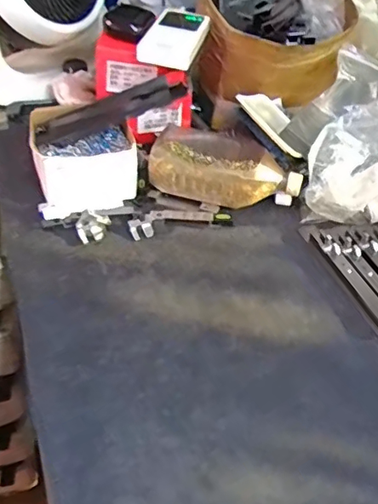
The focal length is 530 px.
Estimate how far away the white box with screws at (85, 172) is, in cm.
72.4
